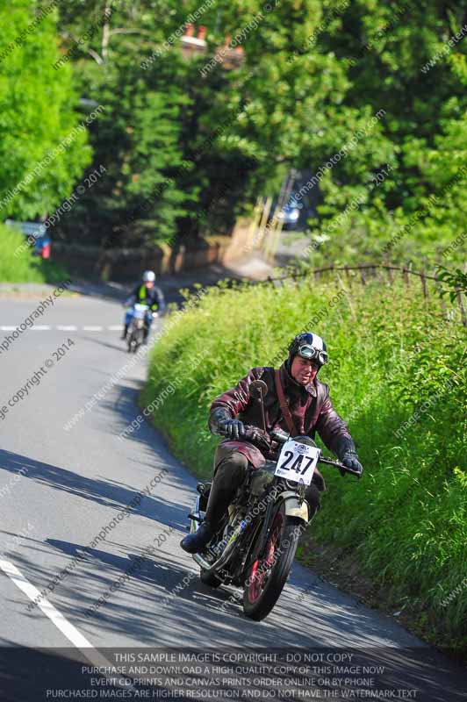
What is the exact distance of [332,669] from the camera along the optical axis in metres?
13.7

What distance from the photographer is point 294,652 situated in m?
14.0

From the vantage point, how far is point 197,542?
1617 cm

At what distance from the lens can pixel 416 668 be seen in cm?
1457

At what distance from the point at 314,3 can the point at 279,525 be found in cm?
6644

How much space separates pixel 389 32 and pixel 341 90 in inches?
109

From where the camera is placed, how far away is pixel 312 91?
255 ft

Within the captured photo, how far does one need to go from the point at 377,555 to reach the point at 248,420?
2513 mm

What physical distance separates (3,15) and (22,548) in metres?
63.7

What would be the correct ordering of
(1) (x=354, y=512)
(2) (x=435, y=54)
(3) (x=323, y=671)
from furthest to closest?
(2) (x=435, y=54) > (1) (x=354, y=512) > (3) (x=323, y=671)

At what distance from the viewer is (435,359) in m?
20.6

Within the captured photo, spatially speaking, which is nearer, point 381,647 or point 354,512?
point 381,647

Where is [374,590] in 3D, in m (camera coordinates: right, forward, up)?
(1.09, 18.17, -1.86)

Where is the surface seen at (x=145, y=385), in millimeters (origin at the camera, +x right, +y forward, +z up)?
(-1598, 42531, -628)

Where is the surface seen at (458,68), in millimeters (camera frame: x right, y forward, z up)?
(5207, 54312, 6547)

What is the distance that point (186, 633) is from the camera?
13.9m

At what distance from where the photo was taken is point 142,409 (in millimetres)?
37312

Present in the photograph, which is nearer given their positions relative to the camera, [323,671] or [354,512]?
[323,671]

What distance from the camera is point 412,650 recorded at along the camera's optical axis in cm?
1535

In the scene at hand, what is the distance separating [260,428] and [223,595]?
1.18 metres

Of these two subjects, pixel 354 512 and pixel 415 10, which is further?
pixel 415 10

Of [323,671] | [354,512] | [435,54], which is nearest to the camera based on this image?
[323,671]

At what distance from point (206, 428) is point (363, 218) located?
98.6 feet
